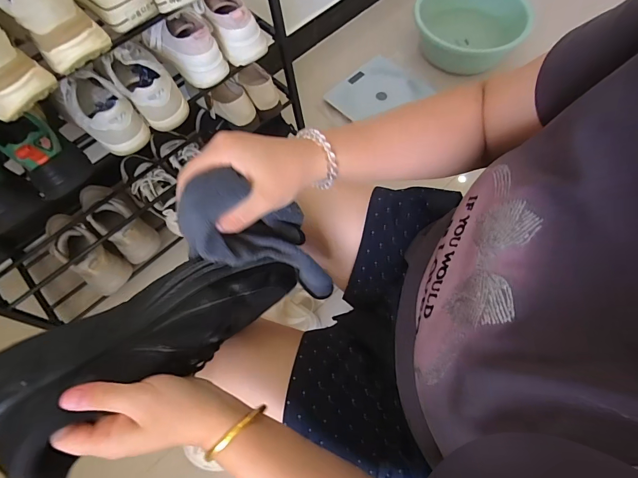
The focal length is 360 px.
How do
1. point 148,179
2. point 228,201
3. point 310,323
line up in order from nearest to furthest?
1. point 228,201
2. point 310,323
3. point 148,179

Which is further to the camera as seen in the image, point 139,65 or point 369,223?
point 139,65

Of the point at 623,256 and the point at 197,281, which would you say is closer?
the point at 623,256

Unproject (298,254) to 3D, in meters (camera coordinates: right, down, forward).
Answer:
(-0.020, 0.015, 0.346)

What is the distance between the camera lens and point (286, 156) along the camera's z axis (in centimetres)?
28.1

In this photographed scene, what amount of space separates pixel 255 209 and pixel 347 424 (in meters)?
0.241

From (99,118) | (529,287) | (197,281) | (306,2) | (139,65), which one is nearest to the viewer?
(529,287)

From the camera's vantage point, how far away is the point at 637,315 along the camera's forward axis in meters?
0.162

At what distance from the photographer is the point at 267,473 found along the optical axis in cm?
28.0

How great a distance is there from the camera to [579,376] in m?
0.159

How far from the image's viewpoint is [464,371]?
20.2cm

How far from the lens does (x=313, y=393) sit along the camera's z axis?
0.372m

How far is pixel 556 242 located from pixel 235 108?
727 mm

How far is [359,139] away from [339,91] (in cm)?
86.2

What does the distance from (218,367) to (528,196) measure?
12.59 inches

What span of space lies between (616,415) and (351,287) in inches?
13.57

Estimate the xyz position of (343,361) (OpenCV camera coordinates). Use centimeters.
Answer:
(2.7, 13.4, 39.4)

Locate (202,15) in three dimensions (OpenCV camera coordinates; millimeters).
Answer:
(-215, -415, 665)

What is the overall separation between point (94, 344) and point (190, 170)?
166 millimetres

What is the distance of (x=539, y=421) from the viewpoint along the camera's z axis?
164 mm

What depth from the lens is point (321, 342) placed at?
41.5cm

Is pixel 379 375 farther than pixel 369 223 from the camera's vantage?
No

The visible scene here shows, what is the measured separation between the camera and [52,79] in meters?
0.483
